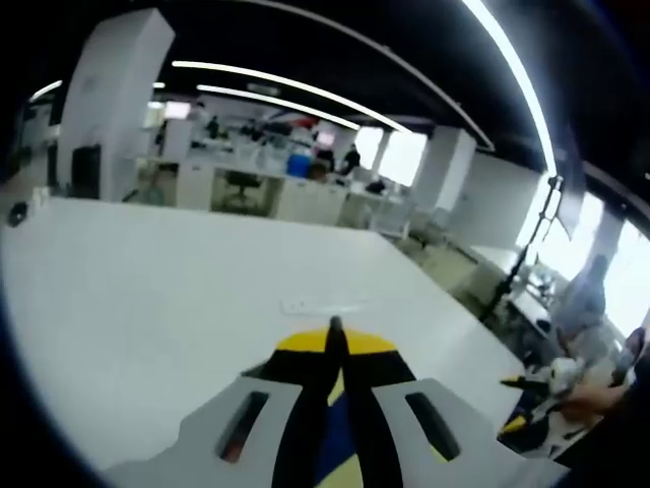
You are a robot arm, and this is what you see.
which farther pixel [456, 224] or pixel [407, 76]	Pixel [456, 224].
spatial distance pixel [407, 76] to pixel [456, 224]	3.5m.
pixel [252, 256] depth (from camera)	0.7m.
